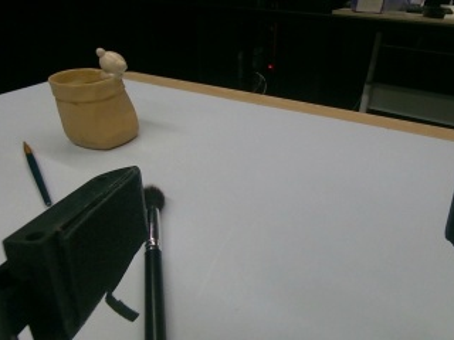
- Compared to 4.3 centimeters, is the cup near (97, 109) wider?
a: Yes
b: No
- a
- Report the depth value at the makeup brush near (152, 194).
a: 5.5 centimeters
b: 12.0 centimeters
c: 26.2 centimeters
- c
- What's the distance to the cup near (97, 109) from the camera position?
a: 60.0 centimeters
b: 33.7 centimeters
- b
